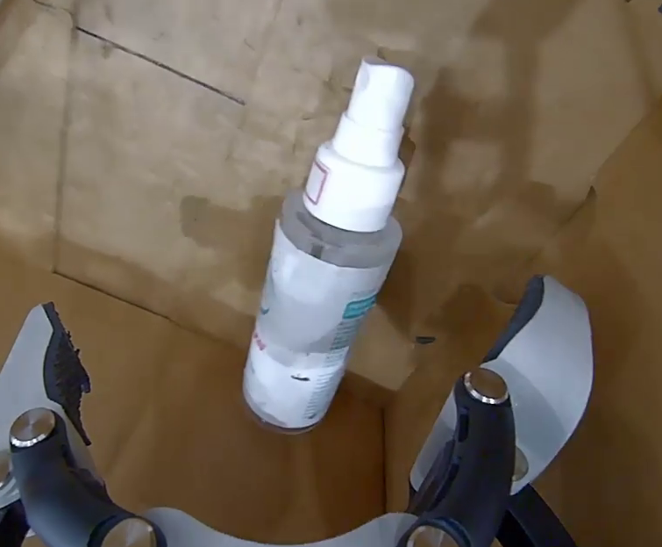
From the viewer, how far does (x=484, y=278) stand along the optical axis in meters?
0.18

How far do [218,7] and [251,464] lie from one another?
0.544 ft

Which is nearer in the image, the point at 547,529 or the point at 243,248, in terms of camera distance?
the point at 547,529

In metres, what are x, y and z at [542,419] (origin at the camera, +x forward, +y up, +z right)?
(0.075, -0.026, 0.036)

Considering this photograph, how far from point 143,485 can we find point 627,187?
191 mm

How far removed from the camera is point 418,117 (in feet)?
0.47

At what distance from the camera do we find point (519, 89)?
0.14 metres

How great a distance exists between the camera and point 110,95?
14.7cm

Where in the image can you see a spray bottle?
[323, 291]

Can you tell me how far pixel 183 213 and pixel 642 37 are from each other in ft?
0.55

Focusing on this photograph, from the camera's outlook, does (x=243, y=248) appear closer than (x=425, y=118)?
No

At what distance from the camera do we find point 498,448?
71 millimetres

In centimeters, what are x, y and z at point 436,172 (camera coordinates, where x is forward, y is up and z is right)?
(15.3, 3.5, 3.6)

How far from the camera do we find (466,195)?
0.515 feet

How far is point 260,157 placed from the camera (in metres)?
0.16

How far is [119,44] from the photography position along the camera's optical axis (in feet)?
0.45

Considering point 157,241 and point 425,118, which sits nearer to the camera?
point 425,118

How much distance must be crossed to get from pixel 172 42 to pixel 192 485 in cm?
15.7
